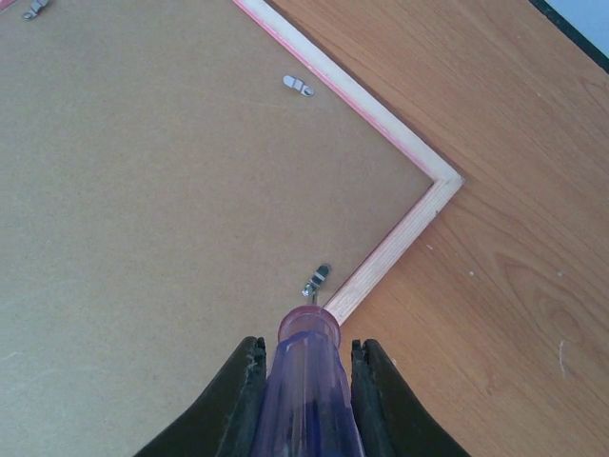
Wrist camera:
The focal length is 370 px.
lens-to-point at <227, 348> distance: 23 centimeters
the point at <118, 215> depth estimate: 24 centimeters
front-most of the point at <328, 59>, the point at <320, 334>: The point at <320, 334>
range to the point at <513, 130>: 29 centimeters
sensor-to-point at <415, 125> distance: 29 centimeters
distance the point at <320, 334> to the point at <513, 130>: 28 centimeters
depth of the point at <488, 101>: 30 centimeters
